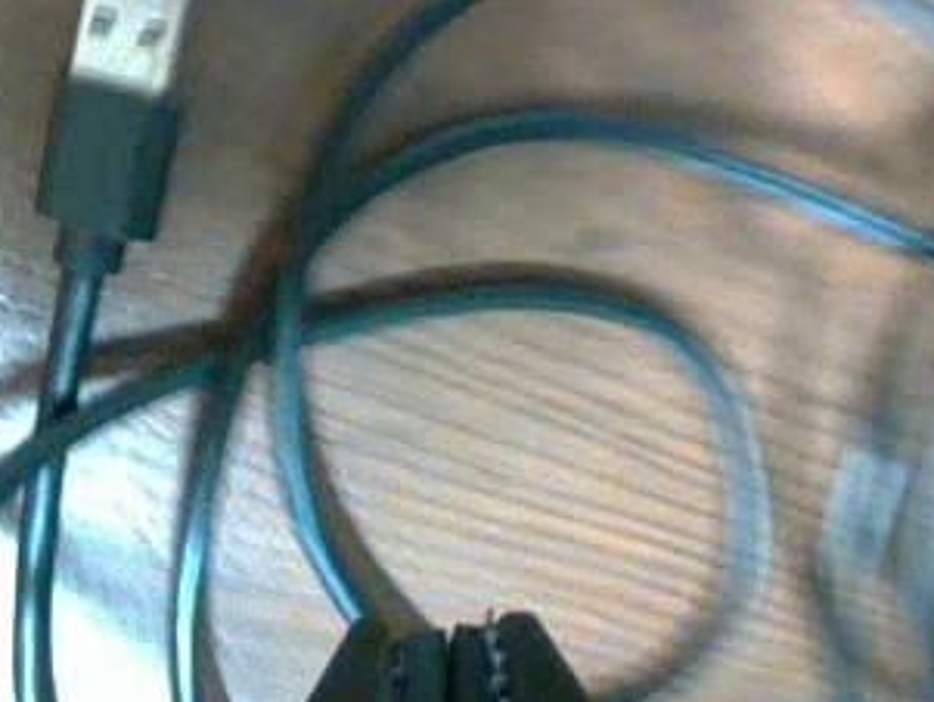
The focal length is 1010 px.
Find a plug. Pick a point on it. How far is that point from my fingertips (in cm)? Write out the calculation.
Where the fingertips would meet: at (422, 666), depth ≈ 9.5 cm
Plug: at (119, 119), depth ≈ 11.5 cm
Ahead = object depth − fingertip depth = 11.5 − 9.5 = 2.0 cm
Right of the fingertips ≈ -3.5 cm
Down from the fingertips ≈ -5.5 cm
Distance = √(ahead² + right² + down²) = √(2.0² + (-3.5)² + (-5.5)²) = 6.8 cm
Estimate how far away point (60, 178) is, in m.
0.115
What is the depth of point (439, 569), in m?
0.156
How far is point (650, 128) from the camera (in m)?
0.148
